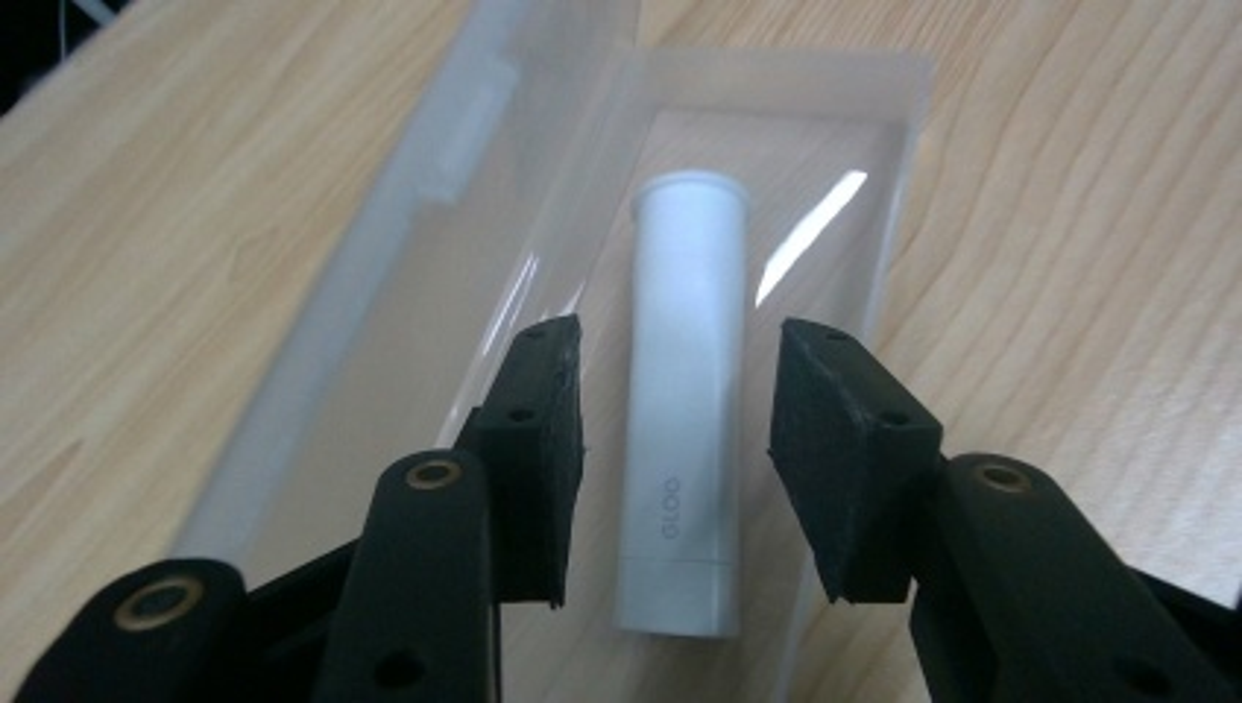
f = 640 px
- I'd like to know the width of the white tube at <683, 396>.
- approximately 1.8 centimetres
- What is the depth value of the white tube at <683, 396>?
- approximately 11.3 centimetres
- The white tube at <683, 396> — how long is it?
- approximately 9.7 centimetres
